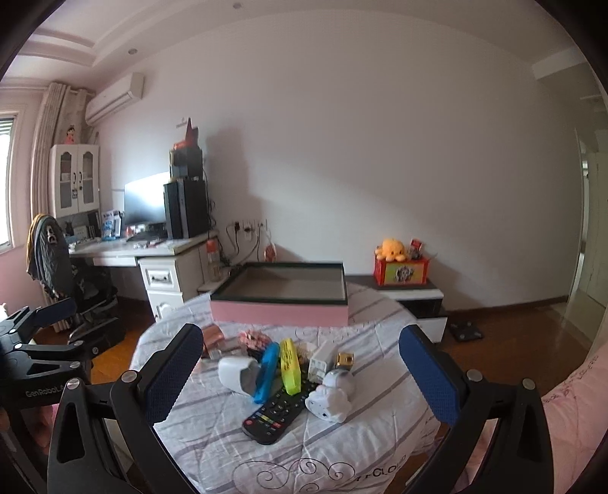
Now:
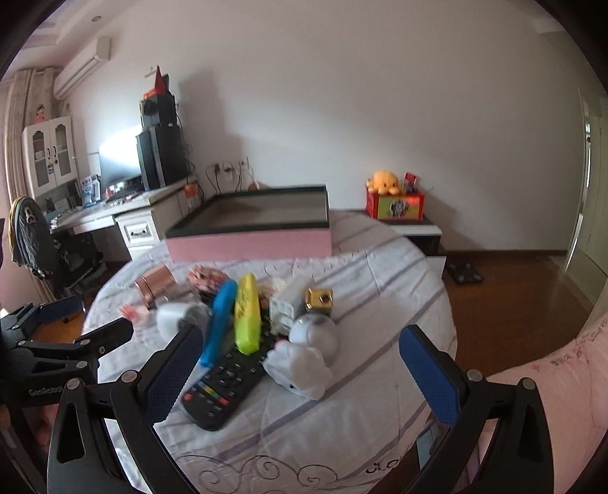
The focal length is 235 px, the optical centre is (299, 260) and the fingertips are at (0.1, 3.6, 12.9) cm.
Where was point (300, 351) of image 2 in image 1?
[332, 390]
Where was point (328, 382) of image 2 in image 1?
[348, 412]
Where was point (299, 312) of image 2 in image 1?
[329, 368]
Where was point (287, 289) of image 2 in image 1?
[320, 352]
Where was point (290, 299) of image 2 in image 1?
[324, 359]
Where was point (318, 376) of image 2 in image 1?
[343, 407]
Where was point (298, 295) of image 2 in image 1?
[329, 356]
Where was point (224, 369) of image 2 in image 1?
[275, 404]
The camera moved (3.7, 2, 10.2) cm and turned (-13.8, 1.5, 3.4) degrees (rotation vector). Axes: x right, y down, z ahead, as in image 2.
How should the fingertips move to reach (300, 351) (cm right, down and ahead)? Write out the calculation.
In image 1: (332, 390)
Lens distortion: too large to triangulate
Depth by eye ≈ 15.3 cm
Right of the camera ≈ 0.0 cm
Down from the camera ≈ 6.3 cm
From the fingertips = (right, down, depth) − fingertips = (0.0, 6.3, 15.3) − (0.1, 3.6, 12.9) = (-0.1, 2.7, 2.4) cm
If I closed now, would that point be between the fingertips? no
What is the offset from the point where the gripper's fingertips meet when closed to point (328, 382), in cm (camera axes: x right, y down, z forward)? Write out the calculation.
In image 1: (348, 412)
Lens distortion: too large to triangulate
Depth by eye ≈ 15.8 cm
Right of the camera ≈ 2.1 cm
Down from the camera ≈ 9.2 cm
From the fingertips = (right, down, depth) − fingertips = (2.1, 9.2, 15.8) − (0.1, 3.6, 12.9) = (2.0, 5.6, 2.9) cm
If I closed now, would that point be between the fingertips? no
